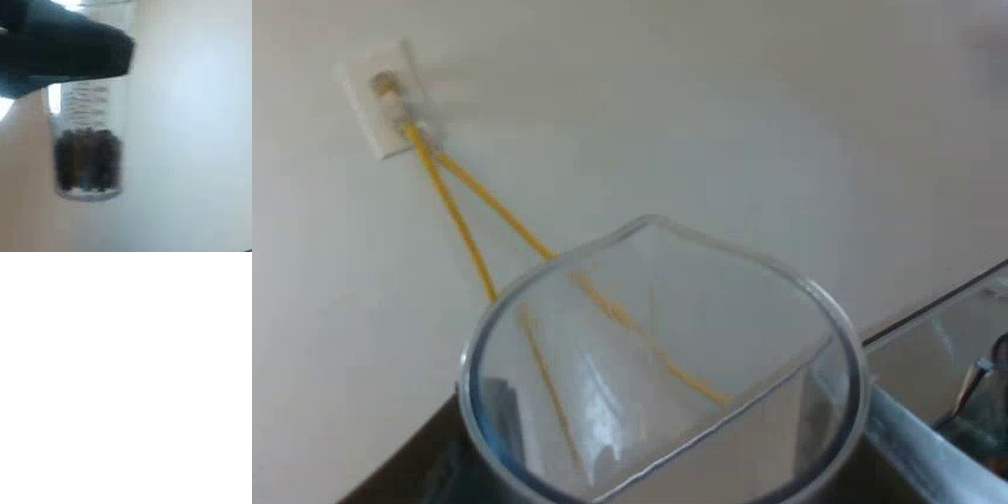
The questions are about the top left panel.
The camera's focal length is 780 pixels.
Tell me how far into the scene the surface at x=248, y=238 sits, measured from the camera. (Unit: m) 1.340 m
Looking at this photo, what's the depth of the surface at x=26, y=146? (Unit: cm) 160.3 cm
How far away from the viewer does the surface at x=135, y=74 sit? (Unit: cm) 149.5 cm
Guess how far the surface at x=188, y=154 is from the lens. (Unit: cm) 141.5 cm
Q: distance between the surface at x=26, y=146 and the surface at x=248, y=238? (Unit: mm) 513 mm
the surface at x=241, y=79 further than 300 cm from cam nope
